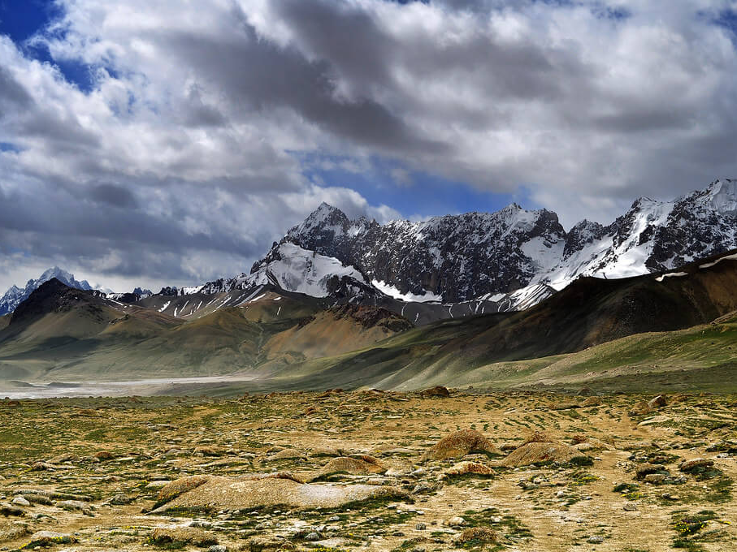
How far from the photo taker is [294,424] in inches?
2255

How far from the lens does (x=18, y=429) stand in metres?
56.0

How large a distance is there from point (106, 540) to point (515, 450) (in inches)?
880

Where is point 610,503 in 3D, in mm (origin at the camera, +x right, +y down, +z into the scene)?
(8595, 8108, 23294)

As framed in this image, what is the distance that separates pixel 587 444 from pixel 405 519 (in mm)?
18446

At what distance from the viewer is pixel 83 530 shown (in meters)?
19.7

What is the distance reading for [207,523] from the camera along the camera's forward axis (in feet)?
68.5

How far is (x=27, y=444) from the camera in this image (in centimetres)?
4720

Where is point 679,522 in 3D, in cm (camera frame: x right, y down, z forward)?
(941, 747, 1989)

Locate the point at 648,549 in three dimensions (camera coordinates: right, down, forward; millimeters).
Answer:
(7329, 7162, 17174)

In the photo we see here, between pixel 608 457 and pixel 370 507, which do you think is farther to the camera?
pixel 608 457

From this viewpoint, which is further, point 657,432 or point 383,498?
point 657,432

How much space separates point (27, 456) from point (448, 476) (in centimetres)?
2774

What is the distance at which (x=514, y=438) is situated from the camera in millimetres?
45671

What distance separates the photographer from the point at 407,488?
26923 millimetres

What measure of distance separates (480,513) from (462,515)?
0.89 m

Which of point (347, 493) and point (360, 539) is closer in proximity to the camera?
point (360, 539)

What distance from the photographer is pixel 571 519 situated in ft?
70.0

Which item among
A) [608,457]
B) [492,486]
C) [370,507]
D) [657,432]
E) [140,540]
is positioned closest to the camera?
[140,540]

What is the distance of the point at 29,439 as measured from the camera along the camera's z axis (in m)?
49.9

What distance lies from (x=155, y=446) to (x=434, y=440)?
19.6 m

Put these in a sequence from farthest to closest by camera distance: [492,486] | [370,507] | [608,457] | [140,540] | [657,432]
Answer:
1. [657,432]
2. [608,457]
3. [492,486]
4. [370,507]
5. [140,540]

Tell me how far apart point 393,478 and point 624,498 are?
9589 mm
